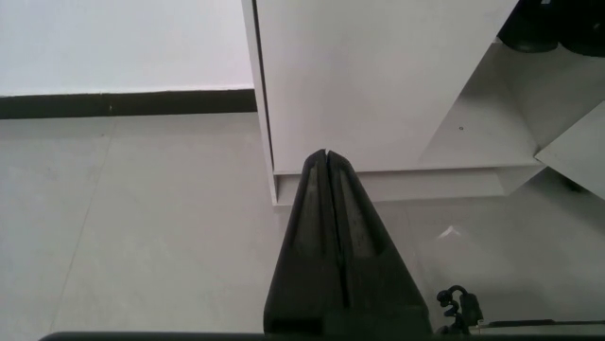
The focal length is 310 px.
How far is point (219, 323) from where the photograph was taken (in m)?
0.470

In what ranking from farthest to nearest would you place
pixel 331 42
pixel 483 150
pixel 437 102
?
pixel 483 150, pixel 437 102, pixel 331 42

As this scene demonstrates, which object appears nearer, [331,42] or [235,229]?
[331,42]

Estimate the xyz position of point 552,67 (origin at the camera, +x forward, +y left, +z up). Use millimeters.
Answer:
(455, -375, 160)

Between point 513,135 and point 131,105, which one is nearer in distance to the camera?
point 513,135

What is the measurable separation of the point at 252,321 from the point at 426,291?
28.4 centimetres

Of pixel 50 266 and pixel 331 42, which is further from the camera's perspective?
pixel 50 266

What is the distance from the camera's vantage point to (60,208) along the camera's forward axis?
1.818ft

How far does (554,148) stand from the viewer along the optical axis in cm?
45.4

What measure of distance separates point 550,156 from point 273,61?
44.8cm

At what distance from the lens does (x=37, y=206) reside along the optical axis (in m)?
0.555

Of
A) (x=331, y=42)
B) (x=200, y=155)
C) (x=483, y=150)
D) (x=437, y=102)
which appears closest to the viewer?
(x=331, y=42)

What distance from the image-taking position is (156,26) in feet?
1.677

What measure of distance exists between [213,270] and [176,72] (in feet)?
1.223

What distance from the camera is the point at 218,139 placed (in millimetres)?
638

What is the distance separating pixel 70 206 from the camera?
1.829ft

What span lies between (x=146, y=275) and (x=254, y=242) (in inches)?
7.15

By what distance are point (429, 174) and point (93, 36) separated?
0.647 m

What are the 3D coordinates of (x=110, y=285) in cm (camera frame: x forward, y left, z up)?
(49.2, 30.9, -17.8)

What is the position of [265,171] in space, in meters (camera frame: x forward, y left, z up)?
(0.604, 0.072, 0.006)

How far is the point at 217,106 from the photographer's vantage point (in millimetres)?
654

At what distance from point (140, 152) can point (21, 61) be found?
0.247 meters

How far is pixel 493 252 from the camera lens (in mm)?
539
